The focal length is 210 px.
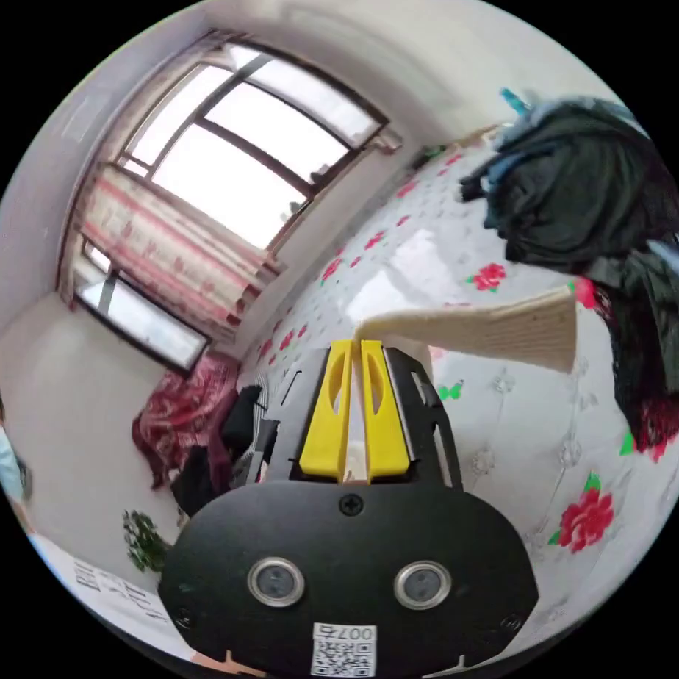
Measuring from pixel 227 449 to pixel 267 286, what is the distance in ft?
4.24

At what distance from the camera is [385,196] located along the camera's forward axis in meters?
1.45

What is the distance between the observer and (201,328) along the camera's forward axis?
1.60 meters

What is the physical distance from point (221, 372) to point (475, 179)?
2.12 m

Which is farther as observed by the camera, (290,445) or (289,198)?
(289,198)

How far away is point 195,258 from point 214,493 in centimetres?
163.2

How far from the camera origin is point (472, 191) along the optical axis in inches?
21.93

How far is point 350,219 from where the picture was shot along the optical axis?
1.52m

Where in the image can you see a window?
[241, 156]

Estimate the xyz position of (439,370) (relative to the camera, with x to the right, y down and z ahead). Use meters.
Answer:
(0.196, 0.060, 0.370)

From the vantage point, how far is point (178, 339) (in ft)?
5.32

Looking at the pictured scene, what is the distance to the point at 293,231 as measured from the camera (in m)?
1.48

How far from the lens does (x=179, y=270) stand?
4.501 feet

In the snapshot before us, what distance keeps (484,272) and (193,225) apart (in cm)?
187.7

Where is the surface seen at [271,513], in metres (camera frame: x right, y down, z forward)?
(-0.018, 0.045, 0.041)

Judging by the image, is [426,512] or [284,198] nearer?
[426,512]

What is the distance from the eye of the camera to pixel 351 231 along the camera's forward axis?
150.2 centimetres

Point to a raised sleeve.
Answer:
[498,328]

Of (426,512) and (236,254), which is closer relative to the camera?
(426,512)
